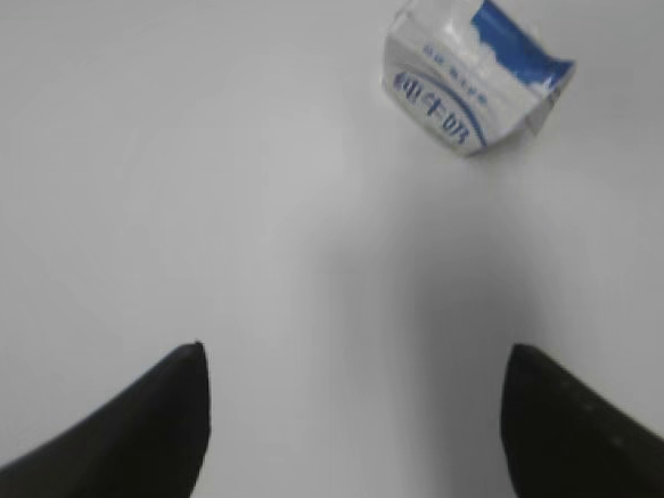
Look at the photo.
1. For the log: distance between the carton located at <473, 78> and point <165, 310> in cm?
22.1 cm
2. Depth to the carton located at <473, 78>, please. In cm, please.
20.5 cm
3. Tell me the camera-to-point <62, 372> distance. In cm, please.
34.3 cm
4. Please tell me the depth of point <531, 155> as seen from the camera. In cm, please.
30.5 cm
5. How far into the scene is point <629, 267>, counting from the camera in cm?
30.4 cm
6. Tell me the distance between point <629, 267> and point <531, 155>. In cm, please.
8.1 cm
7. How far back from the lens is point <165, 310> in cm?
33.4 cm
